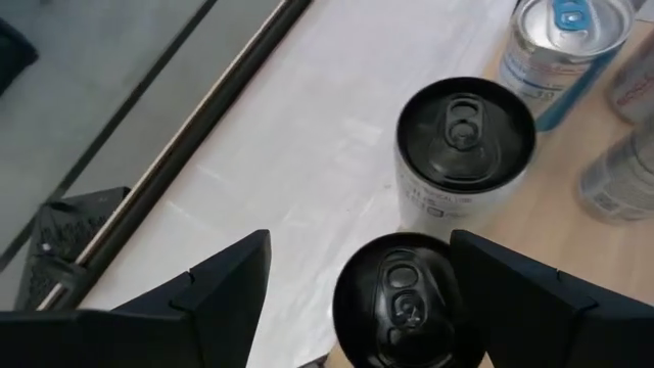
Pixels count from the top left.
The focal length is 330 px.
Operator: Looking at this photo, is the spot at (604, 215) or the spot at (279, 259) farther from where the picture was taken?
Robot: The spot at (279, 259).
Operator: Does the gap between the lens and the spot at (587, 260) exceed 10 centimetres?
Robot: Yes.
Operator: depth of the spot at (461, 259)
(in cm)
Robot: 9.8 centimetres.
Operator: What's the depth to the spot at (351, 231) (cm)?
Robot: 35.7 centimetres.
